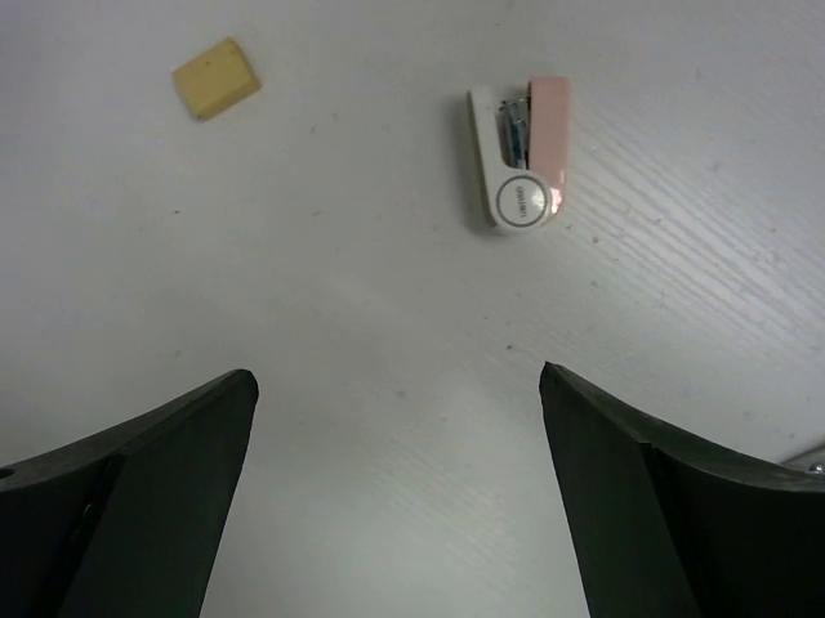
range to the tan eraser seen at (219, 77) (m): 0.227
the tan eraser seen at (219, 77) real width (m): 0.034
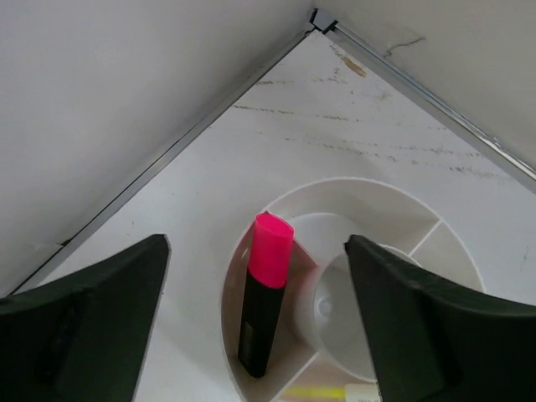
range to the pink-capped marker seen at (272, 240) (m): 0.168
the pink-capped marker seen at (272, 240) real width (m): 0.021
